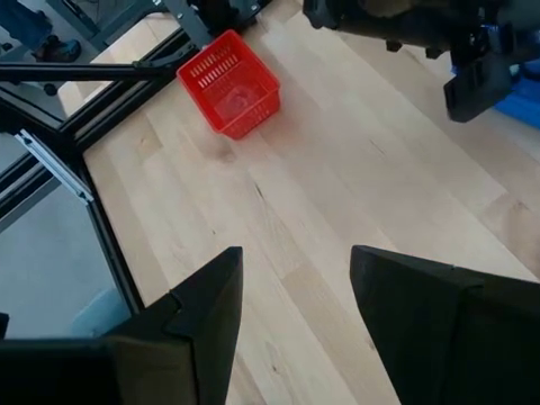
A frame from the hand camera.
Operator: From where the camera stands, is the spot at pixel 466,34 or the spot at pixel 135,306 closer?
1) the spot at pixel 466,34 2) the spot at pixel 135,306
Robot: 1) the spot at pixel 466,34
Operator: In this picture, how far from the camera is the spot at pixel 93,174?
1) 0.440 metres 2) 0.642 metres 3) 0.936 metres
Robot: 2) 0.642 metres
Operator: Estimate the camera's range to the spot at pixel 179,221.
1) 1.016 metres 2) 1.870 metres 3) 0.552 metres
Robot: 3) 0.552 metres
